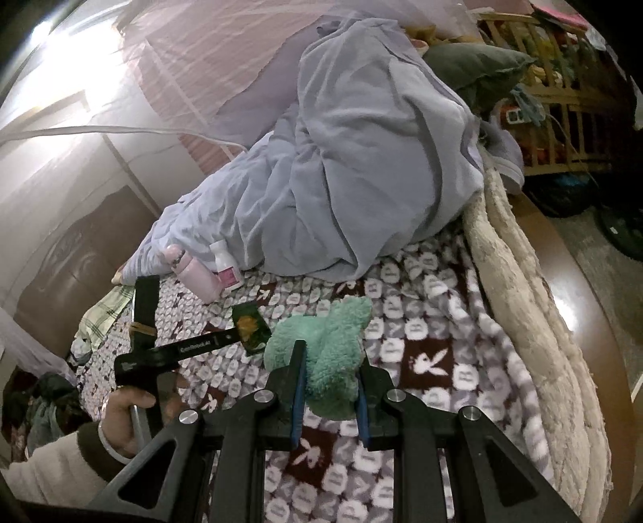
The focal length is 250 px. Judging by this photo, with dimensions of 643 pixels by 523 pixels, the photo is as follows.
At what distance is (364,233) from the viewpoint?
0.270m

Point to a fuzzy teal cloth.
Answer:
[326, 350]

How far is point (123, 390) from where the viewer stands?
0.161 meters

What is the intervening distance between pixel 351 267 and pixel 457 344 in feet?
0.565

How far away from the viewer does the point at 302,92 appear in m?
0.259

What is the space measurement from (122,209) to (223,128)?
69.38 inches

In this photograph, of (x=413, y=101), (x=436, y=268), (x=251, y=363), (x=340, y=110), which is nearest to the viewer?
(x=413, y=101)

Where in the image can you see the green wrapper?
(249, 328)

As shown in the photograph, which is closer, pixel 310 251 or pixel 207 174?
pixel 310 251

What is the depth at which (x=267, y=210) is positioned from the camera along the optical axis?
0.346m

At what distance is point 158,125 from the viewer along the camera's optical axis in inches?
12.35

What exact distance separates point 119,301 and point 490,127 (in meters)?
1.689

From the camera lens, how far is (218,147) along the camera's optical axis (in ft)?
4.171

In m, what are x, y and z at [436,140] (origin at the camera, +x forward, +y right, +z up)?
(0.187, 0.107, 0.136)

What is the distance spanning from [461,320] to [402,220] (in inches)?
4.66

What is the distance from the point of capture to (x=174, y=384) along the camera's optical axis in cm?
22.1

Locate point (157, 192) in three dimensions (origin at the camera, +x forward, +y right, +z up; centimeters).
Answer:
(167.7, -142.5, 79.7)

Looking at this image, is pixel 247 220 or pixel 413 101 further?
pixel 247 220

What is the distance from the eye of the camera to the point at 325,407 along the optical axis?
0.097 meters
